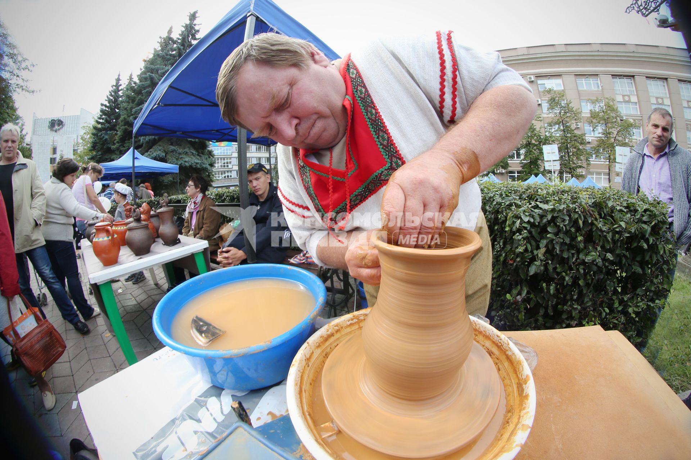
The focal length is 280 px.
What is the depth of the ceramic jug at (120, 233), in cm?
318.9
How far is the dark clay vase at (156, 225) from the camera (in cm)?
347.1
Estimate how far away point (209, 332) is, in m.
1.35
